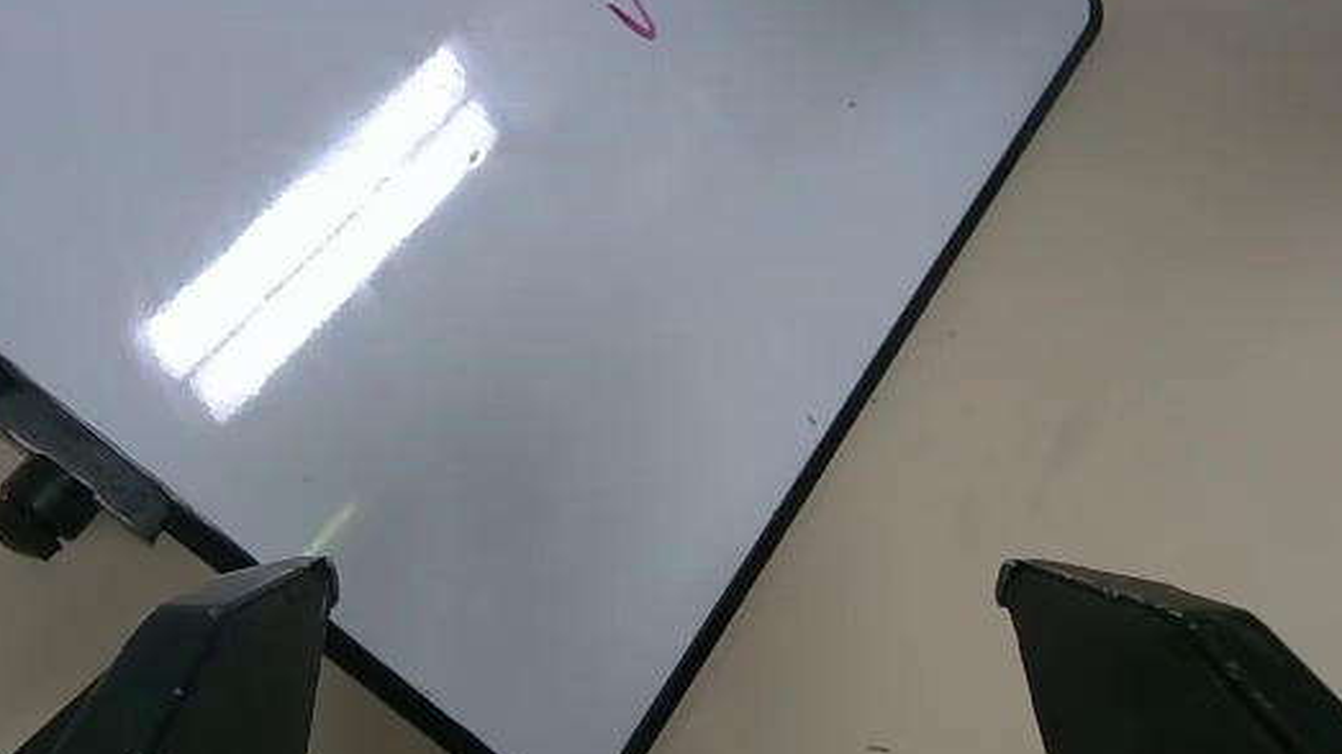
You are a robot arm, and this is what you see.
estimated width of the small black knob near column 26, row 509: 0.5in
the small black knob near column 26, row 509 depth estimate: 5.2in
